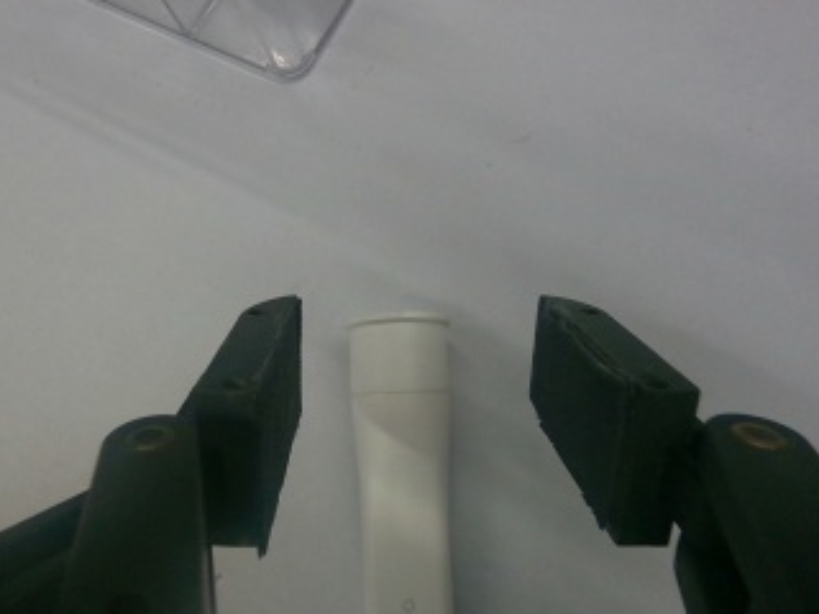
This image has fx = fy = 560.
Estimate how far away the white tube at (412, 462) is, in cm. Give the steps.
Real size ≈ 2.4 cm
Opposite edges: (357, 463), (450, 462)
Size in pixels = sqrt((450 - 357)^2 + (463 - 462)^2) = 93 px
Distance = focal length * real size / size in pixels = 560 * 2.4 / 93 = 14.5 cm
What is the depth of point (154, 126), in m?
0.181
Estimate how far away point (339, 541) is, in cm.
14.6
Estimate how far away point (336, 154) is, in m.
0.168
